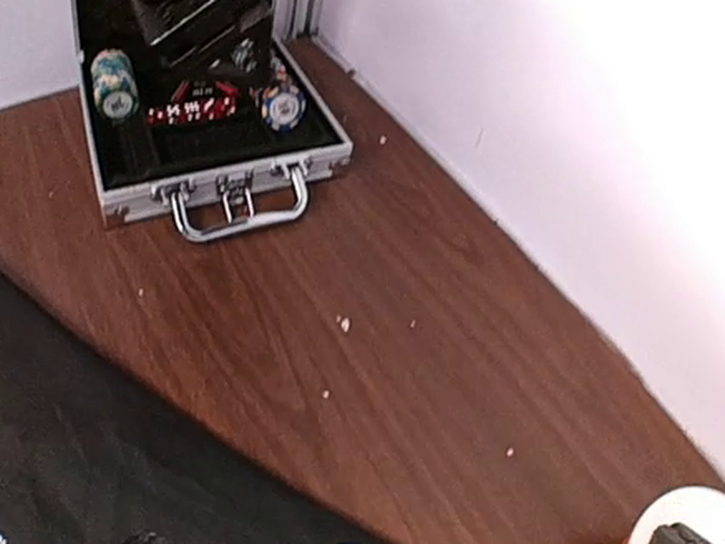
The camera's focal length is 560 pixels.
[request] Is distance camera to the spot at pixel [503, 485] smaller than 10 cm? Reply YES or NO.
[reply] NO
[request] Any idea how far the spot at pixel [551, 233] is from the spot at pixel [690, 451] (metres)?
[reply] Somewhere around 0.210 m.
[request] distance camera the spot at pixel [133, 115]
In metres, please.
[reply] Roughly 0.455 m from the viewpoint.
